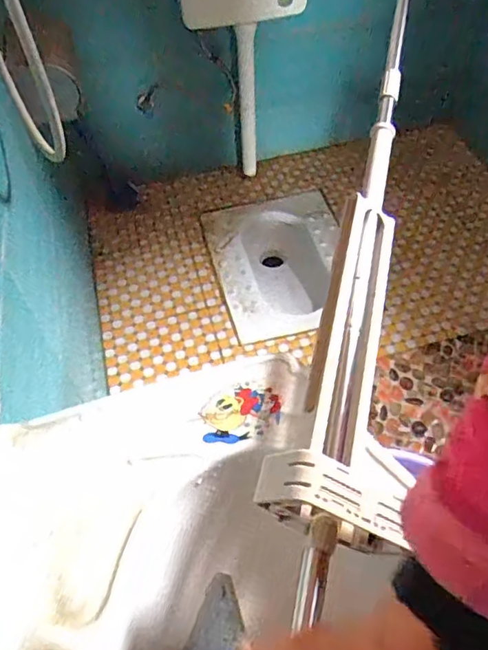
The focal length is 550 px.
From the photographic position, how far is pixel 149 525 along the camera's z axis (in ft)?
1.664

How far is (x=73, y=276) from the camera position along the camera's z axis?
60.76 inches

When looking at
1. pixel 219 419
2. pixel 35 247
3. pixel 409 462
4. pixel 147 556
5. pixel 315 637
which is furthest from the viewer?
pixel 35 247

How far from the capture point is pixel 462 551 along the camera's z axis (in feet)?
0.953

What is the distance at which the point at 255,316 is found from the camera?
156.3 cm

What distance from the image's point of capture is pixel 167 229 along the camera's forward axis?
5.934 ft

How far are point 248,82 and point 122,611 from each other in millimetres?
1634

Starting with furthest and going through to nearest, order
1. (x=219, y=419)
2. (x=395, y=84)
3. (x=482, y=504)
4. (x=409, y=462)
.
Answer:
(x=409, y=462) → (x=395, y=84) → (x=219, y=419) → (x=482, y=504)

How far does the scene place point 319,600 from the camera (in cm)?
43.2

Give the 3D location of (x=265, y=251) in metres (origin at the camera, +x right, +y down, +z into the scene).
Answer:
(0.074, -0.257, 1.881)

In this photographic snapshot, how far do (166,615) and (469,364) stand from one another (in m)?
1.141

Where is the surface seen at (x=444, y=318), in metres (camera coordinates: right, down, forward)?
(0.566, -0.022, 1.529)

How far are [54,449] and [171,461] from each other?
4.44 inches

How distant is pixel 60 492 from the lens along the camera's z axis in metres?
0.513

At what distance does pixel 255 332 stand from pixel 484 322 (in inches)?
25.04

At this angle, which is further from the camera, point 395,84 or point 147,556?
point 395,84

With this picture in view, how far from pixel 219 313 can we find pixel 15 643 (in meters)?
1.157

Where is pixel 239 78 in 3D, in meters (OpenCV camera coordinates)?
(-0.016, -0.793, 1.702)

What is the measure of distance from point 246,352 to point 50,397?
498 millimetres

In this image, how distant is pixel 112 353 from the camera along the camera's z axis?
1.503m

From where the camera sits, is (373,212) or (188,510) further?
(373,212)

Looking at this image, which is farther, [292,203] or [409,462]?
[292,203]

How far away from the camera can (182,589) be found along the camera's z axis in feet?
1.668
